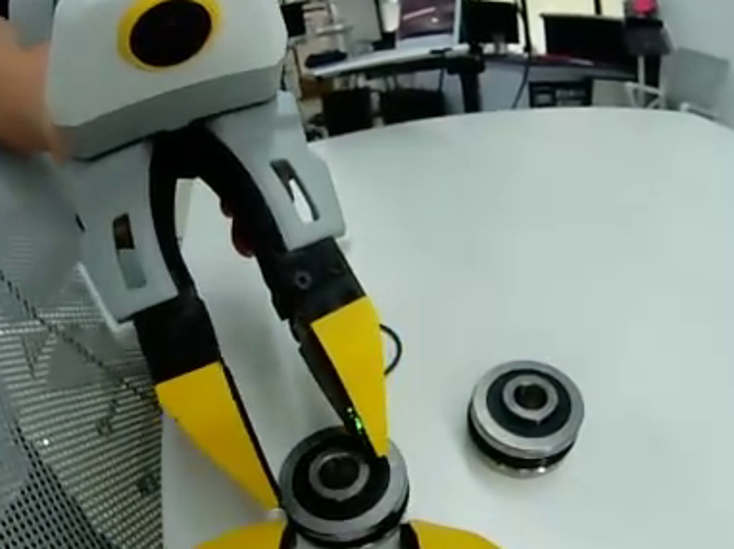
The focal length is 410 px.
pixel (581, 315) vs pixel (246, 131) farther: pixel (581, 315)
larger camera distance pixel (569, 288) or pixel (464, 398): pixel (569, 288)
front-most of pixel (485, 315), pixel (195, 196): pixel (485, 315)
pixel (498, 35) depth (from camera): 82.7 inches
distance between pixel (464, 398) and pixel (498, 35): 102.3 inches
